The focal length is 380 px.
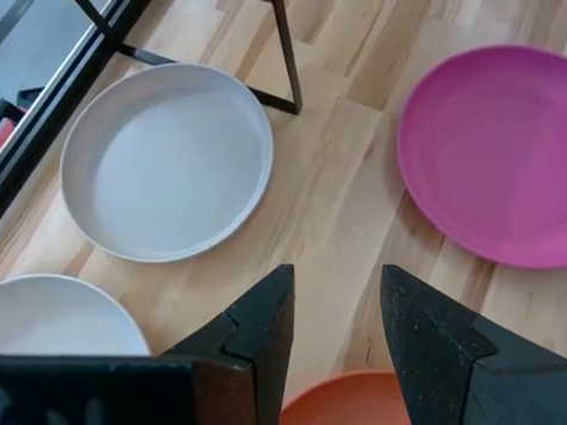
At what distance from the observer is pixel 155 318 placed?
0.314 m

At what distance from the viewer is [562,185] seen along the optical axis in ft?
0.991

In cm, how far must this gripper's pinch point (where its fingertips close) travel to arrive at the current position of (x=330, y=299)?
20.0

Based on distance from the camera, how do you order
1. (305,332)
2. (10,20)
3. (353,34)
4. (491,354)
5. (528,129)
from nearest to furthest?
1. (491,354)
2. (305,332)
3. (528,129)
4. (353,34)
5. (10,20)

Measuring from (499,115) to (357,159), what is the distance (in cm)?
13.3

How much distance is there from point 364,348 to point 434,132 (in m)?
0.192

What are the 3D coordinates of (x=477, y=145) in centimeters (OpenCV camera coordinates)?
(16.9, -5.8, 32.2)

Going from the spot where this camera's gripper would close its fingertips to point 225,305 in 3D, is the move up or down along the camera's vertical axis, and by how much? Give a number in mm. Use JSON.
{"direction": "down", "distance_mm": 55}

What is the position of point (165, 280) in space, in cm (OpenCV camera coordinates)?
(-9.7, 5.6, 32.3)

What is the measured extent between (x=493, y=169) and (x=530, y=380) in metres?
0.313

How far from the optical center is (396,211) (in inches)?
12.45

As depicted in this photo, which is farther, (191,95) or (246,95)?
(191,95)

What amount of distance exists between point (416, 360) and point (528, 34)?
15.74 inches

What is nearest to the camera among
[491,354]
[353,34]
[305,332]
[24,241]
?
[491,354]

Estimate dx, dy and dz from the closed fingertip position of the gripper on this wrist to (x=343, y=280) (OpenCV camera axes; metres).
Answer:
(0.031, 0.035, 0.196)

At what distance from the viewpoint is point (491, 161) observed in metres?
0.316

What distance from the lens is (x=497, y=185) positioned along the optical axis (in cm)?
30.9

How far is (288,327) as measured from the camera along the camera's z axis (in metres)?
0.087

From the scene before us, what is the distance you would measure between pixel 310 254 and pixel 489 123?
197 millimetres

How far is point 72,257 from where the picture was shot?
33.9cm

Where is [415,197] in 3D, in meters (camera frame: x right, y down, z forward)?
(0.104, -0.012, 0.295)

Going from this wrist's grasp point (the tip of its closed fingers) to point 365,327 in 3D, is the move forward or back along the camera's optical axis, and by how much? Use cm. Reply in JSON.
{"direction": "forward", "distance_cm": 18.3}

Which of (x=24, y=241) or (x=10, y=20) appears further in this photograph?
(x=10, y=20)

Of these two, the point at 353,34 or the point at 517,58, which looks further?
the point at 353,34

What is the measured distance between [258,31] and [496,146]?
0.256 meters

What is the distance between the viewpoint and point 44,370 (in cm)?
3.6

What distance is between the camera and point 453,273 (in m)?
0.295
